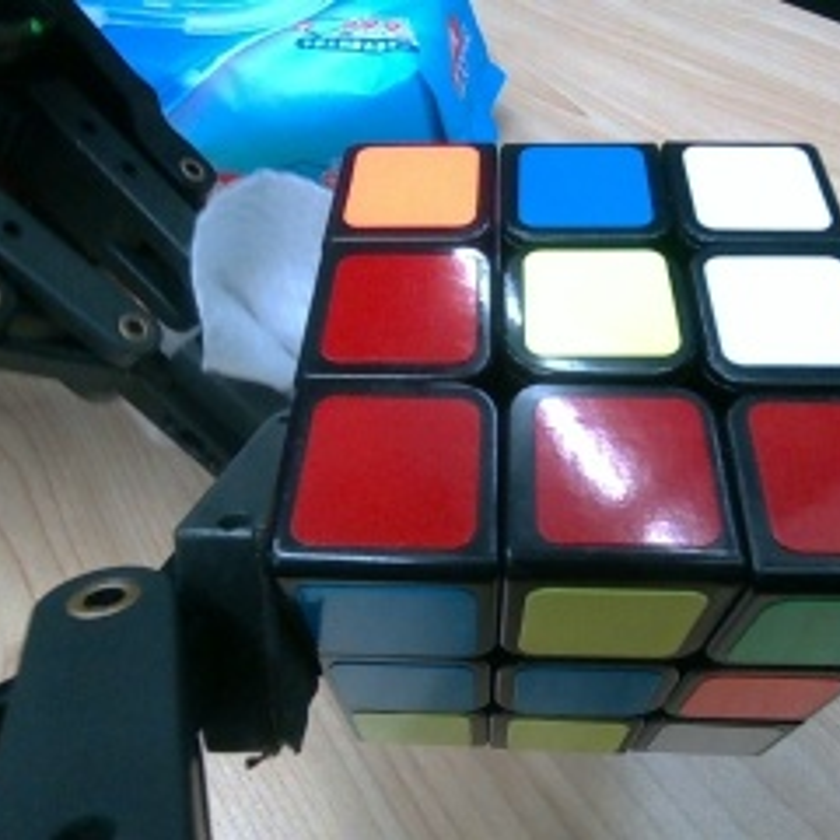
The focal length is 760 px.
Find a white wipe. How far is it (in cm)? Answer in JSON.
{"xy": [260, 229], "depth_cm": 11.8}
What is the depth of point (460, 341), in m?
0.064
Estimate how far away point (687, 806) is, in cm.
14.9
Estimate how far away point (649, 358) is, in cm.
6.3
